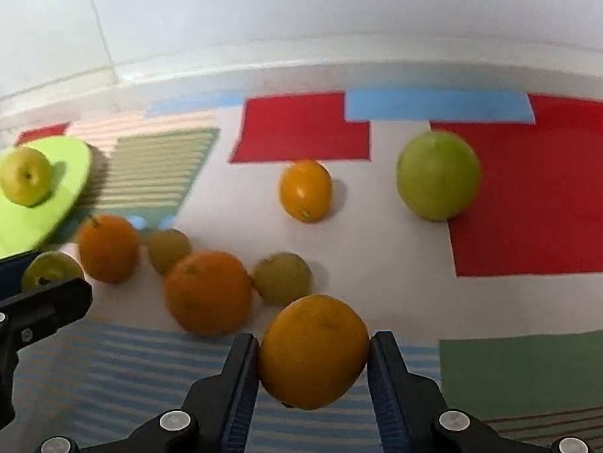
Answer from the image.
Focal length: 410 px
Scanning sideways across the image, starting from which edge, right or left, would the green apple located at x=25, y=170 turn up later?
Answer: right
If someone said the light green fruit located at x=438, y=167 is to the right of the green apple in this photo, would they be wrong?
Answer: no
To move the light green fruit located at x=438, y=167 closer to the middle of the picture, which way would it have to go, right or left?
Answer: left
